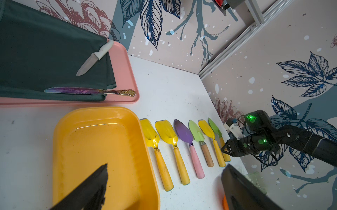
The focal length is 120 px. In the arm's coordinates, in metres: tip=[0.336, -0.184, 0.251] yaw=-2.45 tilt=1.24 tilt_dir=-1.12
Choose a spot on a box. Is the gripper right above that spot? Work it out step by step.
Box: pixel (56, 145)
Spot straight below the gripper: (101, 192)
Error right in the image ≈ -0.098 m
Error up in the image ≈ 0.051 m
Image right, in the arm's axes = (cos(yaw), sin(yaw)) = (cos(-2.45), sin(-2.45)) = (-0.770, -0.638)
Image up, in the arm's axes = (-sin(yaw), cos(yaw)) = (0.638, -0.770)
Move = error right × image right + error up × image up = -0.098 × (-0.770, -0.638) + 0.051 × (0.638, -0.770) = (0.108, 0.023) m
Goal = tip + move = (0.336, -0.184) + (0.108, 0.023) = (0.444, -0.161) m
Length of the move = √(0.108² + 0.023²) = 0.110 m
Lined up (within 0.02 m)? 0.110 ≥ 0.02, so no
